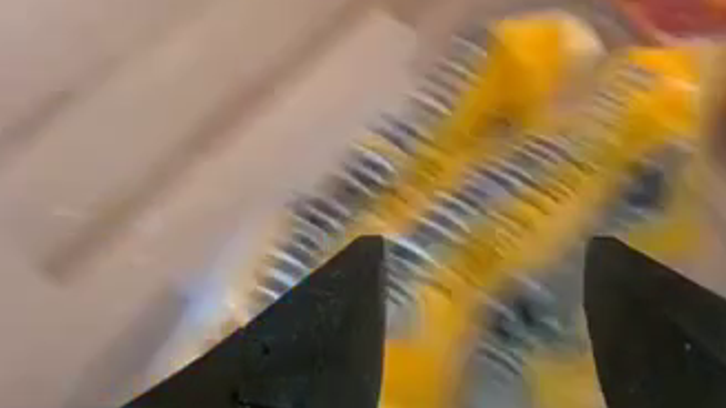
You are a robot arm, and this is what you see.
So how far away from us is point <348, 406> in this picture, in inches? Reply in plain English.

Seen from the camera, point <348, 406> lies at a depth of 3.2 in.

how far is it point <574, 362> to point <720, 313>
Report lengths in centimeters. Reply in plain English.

The direct distance between point <574, 362> and point <720, 313> works out to 7.8 cm.

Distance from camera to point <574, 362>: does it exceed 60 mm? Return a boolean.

True

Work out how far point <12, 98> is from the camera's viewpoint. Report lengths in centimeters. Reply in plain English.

From where the picture was taken, point <12, 98> is about 24.1 cm away.

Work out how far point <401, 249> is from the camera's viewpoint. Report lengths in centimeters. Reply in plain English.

The range from the camera to point <401, 249> is 13.8 cm.

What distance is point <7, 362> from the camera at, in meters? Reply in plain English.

Measured from the camera, point <7, 362> is 0.227 m away.

